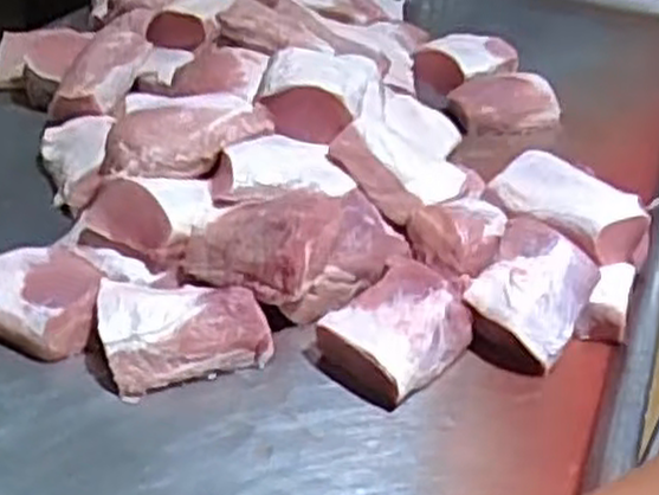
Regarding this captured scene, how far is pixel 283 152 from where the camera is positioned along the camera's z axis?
1.075 m

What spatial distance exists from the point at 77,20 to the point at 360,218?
1035 millimetres

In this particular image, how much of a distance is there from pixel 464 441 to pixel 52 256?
504 millimetres

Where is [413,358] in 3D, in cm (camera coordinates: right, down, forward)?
(8.2, 10.8, 89.2)

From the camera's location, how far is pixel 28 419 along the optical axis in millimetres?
880

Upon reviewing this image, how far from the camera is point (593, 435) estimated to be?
34.67 inches

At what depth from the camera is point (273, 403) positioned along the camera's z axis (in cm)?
90.0

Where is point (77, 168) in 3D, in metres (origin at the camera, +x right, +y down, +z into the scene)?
(-0.333, -0.104, 1.222)

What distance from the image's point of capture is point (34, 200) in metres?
1.230

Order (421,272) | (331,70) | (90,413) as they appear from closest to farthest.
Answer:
(90,413) → (421,272) → (331,70)

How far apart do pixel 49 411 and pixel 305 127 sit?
1.479ft

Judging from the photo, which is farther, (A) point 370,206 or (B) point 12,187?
(B) point 12,187

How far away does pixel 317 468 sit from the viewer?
32.43 inches

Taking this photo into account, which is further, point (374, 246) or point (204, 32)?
point (204, 32)

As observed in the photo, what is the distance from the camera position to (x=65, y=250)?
1.059 metres

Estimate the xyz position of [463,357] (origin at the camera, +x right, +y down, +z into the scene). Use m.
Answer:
(0.141, 0.115, 0.959)

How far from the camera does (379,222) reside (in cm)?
103.9

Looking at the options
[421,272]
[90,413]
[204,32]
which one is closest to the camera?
[90,413]

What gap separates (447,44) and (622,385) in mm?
871

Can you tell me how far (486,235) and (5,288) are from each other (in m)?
0.540

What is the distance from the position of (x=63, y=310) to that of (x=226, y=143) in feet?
0.929

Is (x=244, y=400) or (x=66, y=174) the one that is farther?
(x=66, y=174)

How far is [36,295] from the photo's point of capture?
0.995 metres
